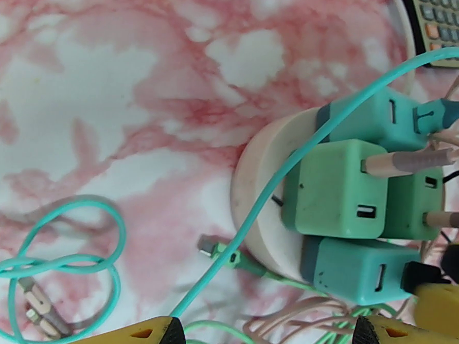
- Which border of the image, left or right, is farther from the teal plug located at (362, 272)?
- Left
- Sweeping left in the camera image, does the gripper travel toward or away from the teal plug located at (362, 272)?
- Away from
